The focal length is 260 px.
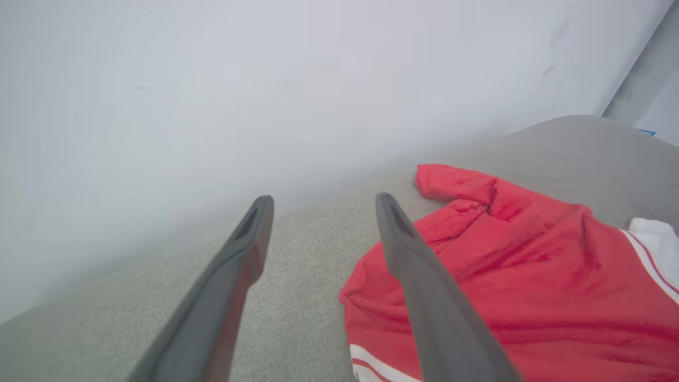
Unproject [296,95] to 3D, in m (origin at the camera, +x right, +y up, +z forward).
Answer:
(-0.063, 0.136, 0.401)

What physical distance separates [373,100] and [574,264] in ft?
1.178

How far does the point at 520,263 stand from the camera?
0.252 m

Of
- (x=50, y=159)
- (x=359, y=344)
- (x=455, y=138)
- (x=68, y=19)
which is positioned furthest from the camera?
(x=455, y=138)

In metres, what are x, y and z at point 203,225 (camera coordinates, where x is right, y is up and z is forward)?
(-0.244, -0.077, 0.472)

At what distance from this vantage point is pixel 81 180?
346 mm

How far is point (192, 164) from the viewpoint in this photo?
39.8cm

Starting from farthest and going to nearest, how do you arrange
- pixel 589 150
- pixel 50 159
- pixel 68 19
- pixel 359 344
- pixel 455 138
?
pixel 455 138, pixel 589 150, pixel 50 159, pixel 68 19, pixel 359 344

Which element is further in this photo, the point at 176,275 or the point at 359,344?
the point at 176,275

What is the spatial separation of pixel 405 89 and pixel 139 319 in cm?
50.5

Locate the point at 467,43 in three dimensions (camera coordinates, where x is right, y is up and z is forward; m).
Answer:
(0.242, 0.262, 0.475)

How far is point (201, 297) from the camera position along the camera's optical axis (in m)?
0.063

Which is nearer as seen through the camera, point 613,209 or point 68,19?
point 68,19

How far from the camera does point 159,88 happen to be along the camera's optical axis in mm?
323

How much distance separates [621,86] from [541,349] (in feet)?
3.984

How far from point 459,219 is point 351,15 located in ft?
1.026

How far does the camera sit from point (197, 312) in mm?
60

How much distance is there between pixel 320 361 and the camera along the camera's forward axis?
0.706 ft

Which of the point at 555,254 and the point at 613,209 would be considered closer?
the point at 555,254

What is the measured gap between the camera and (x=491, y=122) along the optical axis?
0.645 metres

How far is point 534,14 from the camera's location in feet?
1.643

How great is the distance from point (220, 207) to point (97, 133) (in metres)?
0.203

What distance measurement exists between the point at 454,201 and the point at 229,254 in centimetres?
29.5
